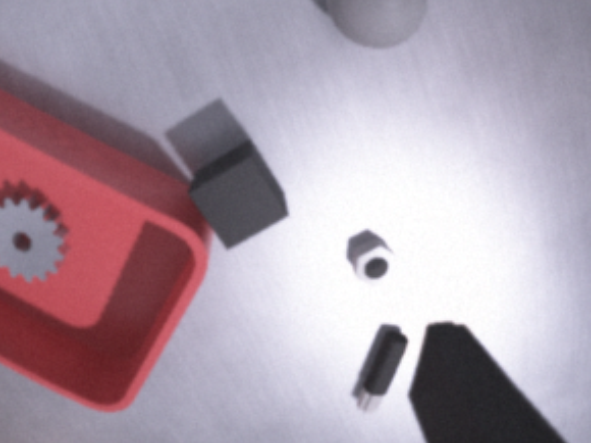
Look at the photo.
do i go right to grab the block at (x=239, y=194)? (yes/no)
yes
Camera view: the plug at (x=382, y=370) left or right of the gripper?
right
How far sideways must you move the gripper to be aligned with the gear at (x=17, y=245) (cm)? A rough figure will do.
10 left
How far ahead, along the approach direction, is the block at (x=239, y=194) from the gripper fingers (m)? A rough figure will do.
0.10
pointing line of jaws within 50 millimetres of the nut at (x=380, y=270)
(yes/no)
no
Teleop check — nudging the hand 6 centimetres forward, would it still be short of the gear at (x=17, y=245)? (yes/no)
yes
